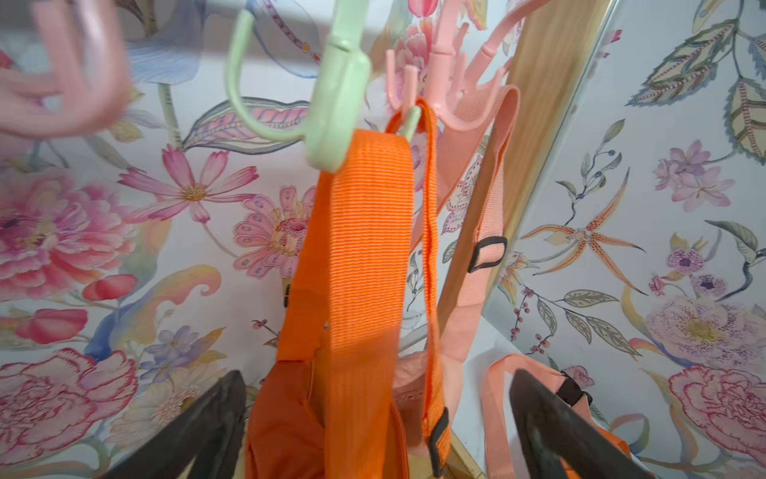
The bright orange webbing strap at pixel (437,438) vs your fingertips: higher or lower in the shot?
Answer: lower
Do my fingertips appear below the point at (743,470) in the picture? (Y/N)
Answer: N
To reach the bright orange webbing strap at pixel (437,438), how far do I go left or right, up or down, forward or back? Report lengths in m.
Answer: right: 0.031 m; down: 0.067 m; forward: 0.019 m
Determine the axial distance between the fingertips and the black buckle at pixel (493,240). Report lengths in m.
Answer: 0.135 m
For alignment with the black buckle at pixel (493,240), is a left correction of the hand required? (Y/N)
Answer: N
